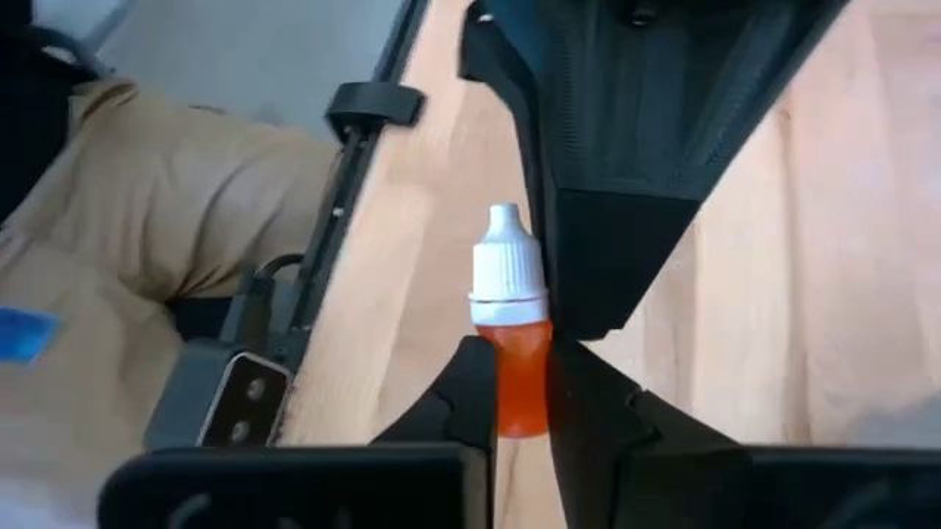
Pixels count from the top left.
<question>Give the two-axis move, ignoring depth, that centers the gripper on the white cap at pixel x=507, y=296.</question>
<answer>0.4 centimetres to the left / 1.7 centimetres up</answer>
